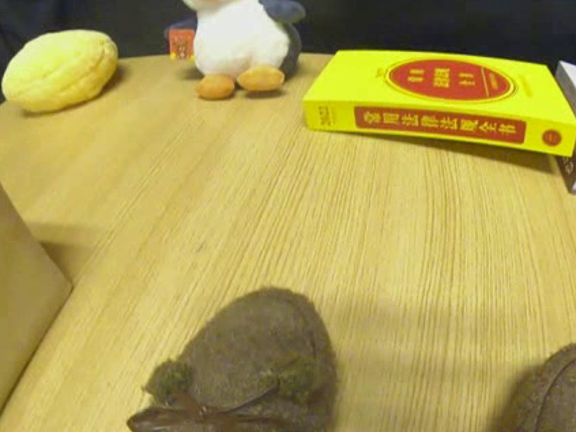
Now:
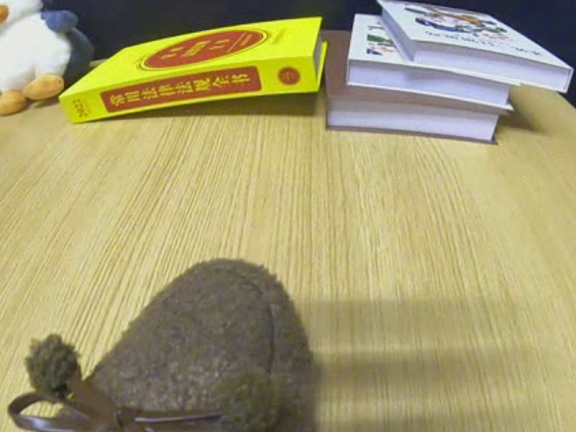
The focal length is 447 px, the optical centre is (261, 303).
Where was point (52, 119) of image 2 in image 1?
[276, 117]
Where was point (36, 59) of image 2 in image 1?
[255, 46]
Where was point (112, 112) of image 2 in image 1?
[361, 128]
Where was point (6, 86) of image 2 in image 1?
[212, 68]
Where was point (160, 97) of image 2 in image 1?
[419, 126]
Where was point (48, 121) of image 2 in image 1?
[272, 119]
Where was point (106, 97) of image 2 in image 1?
[360, 112]
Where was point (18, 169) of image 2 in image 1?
[265, 174]
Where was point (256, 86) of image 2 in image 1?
[520, 139]
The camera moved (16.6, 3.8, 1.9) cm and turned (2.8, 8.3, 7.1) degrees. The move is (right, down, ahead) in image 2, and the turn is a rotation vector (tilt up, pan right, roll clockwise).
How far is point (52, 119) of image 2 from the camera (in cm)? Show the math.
In image 1: (276, 117)
Lens distortion: too large to triangulate
Depth by eye ~ 43.0 cm
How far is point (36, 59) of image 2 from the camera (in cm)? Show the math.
In image 1: (255, 46)
Lens distortion: too large to triangulate
Depth by eye ~ 42.4 cm
